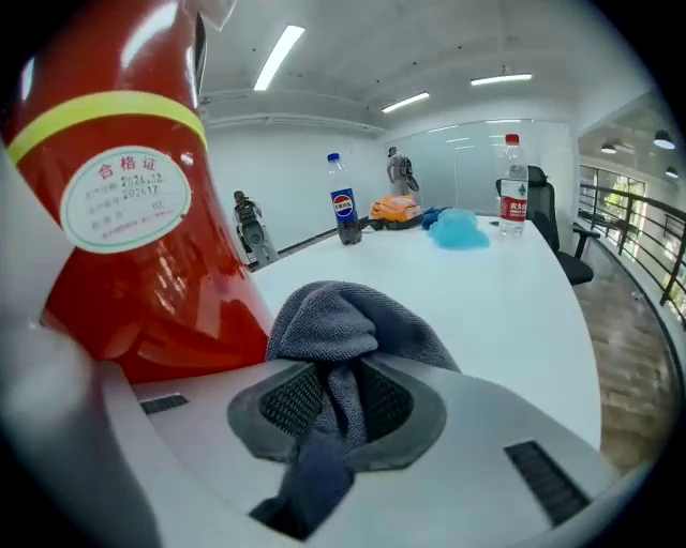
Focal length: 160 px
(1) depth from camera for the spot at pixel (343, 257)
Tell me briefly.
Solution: That's 38 cm.
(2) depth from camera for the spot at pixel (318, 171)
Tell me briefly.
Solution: That's 367 cm.
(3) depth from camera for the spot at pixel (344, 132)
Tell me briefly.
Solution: That's 372 cm.
